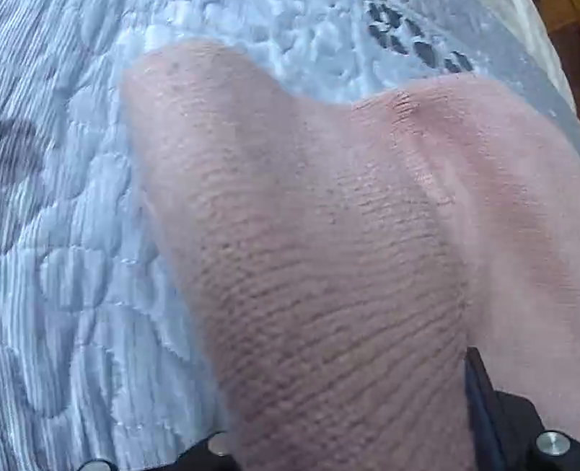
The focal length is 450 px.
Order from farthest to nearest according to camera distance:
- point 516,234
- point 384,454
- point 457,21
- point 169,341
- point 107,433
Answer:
point 457,21 → point 516,234 → point 169,341 → point 107,433 → point 384,454

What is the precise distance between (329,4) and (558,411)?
0.878ft

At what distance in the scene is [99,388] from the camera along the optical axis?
0.107m

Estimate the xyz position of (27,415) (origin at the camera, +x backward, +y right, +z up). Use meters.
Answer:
(-0.091, -0.070, -0.043)

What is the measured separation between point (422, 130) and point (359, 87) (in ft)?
0.340

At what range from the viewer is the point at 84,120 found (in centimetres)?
13.3

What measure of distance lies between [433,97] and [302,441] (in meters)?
0.137

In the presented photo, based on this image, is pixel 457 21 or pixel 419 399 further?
pixel 457 21

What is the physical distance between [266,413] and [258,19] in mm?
205

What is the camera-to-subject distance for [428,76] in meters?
0.307

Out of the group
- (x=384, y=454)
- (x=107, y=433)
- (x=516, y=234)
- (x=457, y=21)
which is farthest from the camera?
(x=457, y=21)

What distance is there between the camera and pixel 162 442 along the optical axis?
0.110 m

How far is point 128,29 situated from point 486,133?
15.2 centimetres

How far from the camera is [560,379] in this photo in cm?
14.8

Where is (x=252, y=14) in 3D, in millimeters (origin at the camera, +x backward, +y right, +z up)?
(-215, -25, 116)

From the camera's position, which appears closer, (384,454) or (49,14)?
(384,454)

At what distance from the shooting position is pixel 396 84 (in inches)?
10.87

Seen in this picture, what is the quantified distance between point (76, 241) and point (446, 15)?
384mm

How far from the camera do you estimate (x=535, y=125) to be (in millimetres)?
167

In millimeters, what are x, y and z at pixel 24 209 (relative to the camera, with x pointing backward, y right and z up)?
(-111, -77, 8)

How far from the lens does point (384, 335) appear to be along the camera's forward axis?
88mm

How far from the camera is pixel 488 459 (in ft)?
0.254

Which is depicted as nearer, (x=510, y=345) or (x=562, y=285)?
(x=510, y=345)
